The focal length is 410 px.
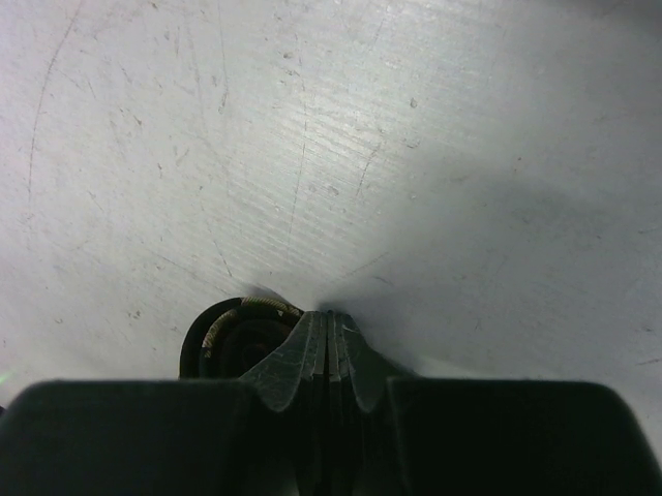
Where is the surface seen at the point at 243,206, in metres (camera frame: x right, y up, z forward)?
(-0.030, 0.014, 0.143)

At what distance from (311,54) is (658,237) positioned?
9.6cm

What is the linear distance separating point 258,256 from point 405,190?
0.209 ft

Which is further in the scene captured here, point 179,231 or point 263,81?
point 179,231

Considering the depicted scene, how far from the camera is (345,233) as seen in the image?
0.131m

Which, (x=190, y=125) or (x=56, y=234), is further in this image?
(x=56, y=234)

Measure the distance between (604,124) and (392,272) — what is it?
0.224 feet

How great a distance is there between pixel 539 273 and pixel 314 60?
0.275ft

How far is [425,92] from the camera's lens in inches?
3.94

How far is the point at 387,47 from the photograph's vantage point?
0.098m

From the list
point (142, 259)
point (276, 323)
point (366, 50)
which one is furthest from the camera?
point (142, 259)

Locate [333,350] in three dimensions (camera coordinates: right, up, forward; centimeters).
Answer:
(0.1, -2.5, 9.6)

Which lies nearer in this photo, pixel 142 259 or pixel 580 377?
pixel 580 377

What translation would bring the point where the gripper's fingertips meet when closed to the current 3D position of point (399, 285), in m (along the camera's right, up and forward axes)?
(0.026, 0.006, -0.017)

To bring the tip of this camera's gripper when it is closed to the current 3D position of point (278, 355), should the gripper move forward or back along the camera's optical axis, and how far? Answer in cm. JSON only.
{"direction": "back", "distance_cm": 5.8}

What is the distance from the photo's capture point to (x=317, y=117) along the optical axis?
0.115 meters

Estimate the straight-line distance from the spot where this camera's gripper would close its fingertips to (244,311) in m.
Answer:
0.033

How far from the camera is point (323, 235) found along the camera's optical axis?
13.5cm

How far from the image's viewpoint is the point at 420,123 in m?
0.104

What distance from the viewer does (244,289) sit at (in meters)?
0.164

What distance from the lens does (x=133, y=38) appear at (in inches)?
4.95

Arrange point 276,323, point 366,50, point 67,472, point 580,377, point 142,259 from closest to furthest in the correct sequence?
point 67,472 < point 366,50 < point 580,377 < point 276,323 < point 142,259

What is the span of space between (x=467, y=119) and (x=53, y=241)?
207 mm

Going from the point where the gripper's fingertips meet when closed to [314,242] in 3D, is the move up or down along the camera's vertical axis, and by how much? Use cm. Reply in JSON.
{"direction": "up", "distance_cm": 2.0}

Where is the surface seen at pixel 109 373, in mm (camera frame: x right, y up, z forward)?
(-142, -82, 260)

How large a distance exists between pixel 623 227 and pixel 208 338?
0.143 meters

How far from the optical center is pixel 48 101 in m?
0.156
